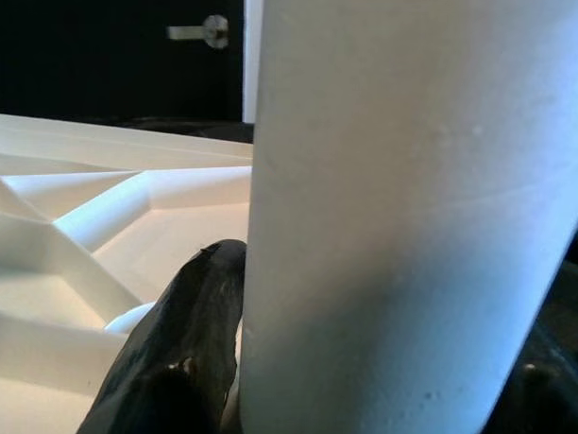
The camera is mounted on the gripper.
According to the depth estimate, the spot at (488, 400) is 2 inches from the camera.
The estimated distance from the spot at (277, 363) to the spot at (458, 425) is 1 inch.
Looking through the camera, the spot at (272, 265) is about 2 inches away.
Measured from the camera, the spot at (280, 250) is 2 inches away.
